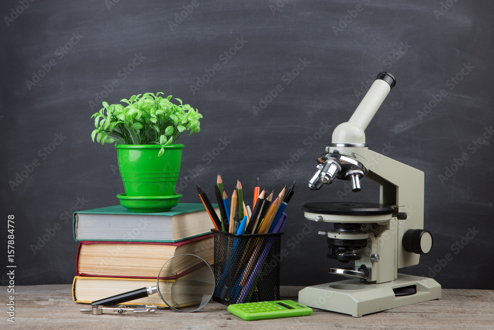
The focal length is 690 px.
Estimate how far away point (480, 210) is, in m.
1.197
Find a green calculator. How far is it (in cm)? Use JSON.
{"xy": [268, 310], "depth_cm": 94.4}
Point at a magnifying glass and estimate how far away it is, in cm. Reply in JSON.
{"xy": [176, 285], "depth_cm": 98.0}
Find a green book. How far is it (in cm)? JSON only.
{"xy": [143, 223], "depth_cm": 99.9}
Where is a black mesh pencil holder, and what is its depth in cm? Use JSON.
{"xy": [246, 267], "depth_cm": 99.0}
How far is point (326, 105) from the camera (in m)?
1.204
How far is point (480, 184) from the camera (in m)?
1.198
